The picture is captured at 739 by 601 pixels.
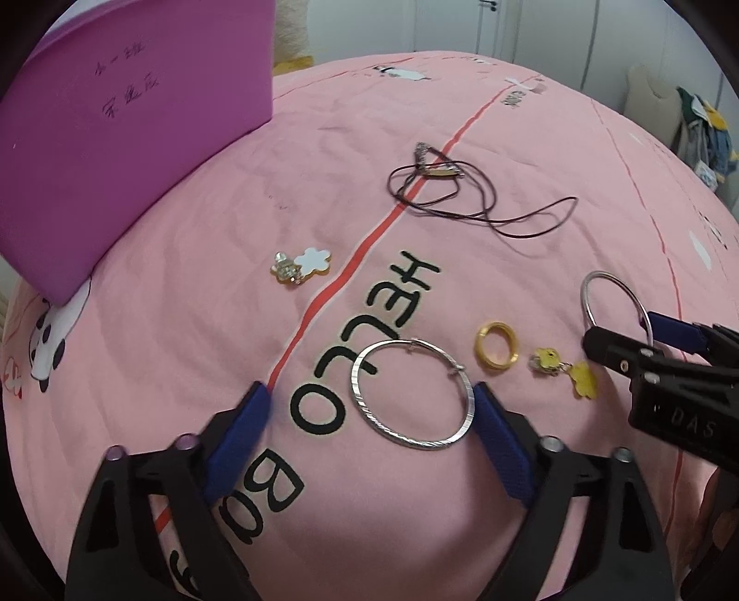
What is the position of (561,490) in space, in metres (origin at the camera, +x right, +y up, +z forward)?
(0.046, -0.044, 0.046)

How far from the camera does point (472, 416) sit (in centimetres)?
10.1

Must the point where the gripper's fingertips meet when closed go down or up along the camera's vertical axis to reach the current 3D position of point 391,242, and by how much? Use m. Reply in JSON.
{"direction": "up", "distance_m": 0.070}

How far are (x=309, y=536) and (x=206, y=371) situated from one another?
0.081 metres

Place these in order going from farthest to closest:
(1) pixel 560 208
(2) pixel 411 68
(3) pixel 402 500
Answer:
(2) pixel 411 68 → (1) pixel 560 208 → (3) pixel 402 500

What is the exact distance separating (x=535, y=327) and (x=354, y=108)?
0.927 ft

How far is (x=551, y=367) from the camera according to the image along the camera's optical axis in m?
0.108

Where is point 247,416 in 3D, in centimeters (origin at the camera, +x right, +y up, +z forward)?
(-4.2, -3.7, 8.6)

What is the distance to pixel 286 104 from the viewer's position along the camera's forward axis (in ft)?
0.884

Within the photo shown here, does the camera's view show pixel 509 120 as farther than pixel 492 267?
Yes

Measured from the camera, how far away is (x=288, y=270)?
13.7 cm

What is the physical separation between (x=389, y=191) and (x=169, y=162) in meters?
0.181

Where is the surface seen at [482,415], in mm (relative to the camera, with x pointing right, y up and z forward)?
(42, -40, 95)

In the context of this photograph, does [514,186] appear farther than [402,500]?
Yes

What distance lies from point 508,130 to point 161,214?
1.170ft

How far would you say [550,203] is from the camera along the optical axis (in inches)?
6.93

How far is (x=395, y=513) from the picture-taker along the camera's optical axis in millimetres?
82

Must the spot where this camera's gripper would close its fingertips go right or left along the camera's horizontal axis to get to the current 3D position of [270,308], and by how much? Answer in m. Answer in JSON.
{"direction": "left", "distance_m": 0.046}

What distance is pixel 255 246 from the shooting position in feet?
0.482

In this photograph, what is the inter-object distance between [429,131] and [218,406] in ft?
0.881

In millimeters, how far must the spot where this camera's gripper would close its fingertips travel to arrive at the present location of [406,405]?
30

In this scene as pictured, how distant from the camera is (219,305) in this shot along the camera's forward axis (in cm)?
12.6

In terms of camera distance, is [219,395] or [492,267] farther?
[492,267]

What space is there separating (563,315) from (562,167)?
199 millimetres

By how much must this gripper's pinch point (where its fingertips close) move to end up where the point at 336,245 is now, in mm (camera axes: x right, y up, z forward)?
(-18, 69, 17)

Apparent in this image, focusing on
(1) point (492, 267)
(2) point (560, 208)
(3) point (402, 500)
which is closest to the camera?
(3) point (402, 500)

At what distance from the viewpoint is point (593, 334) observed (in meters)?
0.113
